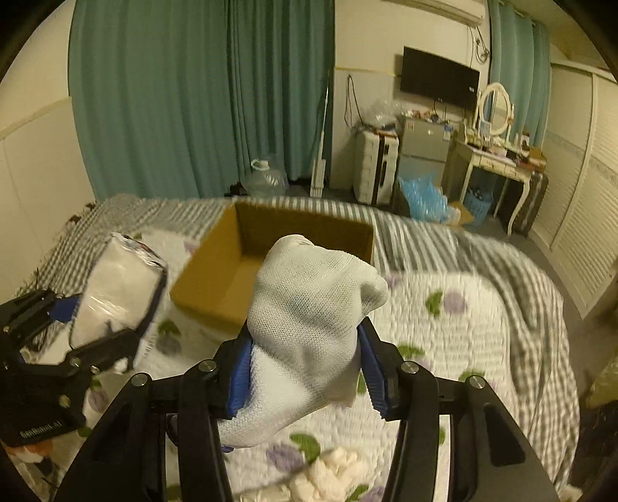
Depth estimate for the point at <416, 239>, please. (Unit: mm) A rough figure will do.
about 463 millimetres
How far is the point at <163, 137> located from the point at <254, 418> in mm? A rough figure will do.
about 1454 millimetres
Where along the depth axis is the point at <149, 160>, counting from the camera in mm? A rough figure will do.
about 978 millimetres
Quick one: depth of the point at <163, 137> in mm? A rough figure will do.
about 1032 millimetres
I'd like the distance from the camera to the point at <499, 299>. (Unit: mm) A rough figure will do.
about 297 millimetres
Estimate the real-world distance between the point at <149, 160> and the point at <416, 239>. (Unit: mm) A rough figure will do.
about 1284 millimetres
